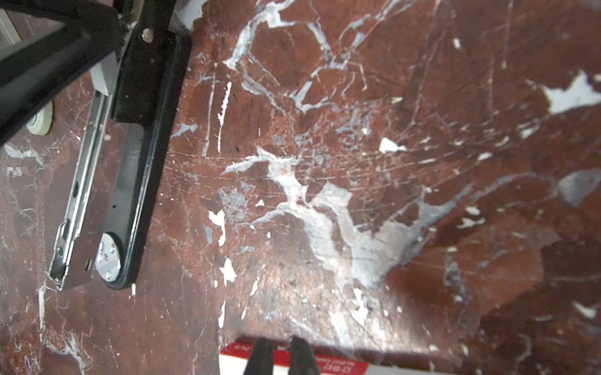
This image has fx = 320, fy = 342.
**Question:** Is it the case that point x=571, y=277 is closer to the camera than point x=113, y=354? Yes or no?
**Answer:** yes

**Question:** Less than 6cm between the lens and the red label? Yes or no?
**Answer:** no

**Question:** Can the camera see the stapler right now? Yes or no?
**Answer:** yes

